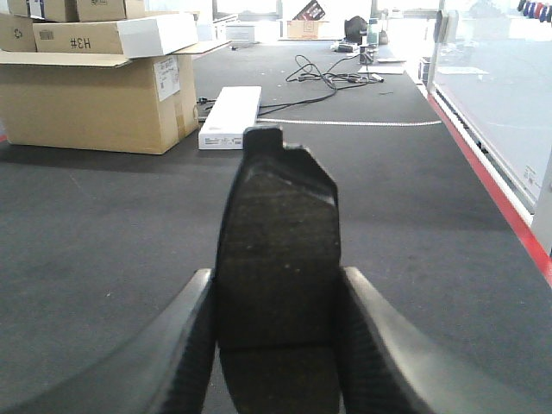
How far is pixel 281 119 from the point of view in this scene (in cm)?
131.6

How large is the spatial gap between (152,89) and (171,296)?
1.855 feet

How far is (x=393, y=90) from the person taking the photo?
5.345 ft

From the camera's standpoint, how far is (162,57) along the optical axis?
99.8 centimetres

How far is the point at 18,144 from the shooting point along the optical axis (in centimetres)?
111.7

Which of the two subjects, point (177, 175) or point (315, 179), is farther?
point (177, 175)

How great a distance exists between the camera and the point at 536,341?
1.578 ft

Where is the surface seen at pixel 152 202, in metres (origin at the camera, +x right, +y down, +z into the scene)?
(-0.233, 0.017, 0.815)

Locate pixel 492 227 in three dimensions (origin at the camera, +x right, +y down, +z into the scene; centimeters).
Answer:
(35.6, 5.6, 70.6)

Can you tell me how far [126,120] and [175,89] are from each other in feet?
0.483

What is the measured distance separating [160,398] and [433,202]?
788 millimetres

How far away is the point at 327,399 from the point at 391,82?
177.4cm

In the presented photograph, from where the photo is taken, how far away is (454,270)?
0.603m

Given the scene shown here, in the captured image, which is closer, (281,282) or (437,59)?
(281,282)

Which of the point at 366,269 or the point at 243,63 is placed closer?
the point at 366,269

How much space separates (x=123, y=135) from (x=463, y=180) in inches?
30.39

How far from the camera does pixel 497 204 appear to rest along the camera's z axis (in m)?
0.777

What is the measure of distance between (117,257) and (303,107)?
940 mm

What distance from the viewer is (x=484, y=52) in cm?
105.7

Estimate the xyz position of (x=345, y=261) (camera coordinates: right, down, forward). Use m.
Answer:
(0.103, 0.100, 0.625)

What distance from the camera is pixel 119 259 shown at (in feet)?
2.114

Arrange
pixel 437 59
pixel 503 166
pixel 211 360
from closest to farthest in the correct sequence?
pixel 211 360 < pixel 503 166 < pixel 437 59

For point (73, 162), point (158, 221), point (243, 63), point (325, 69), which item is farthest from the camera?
point (243, 63)
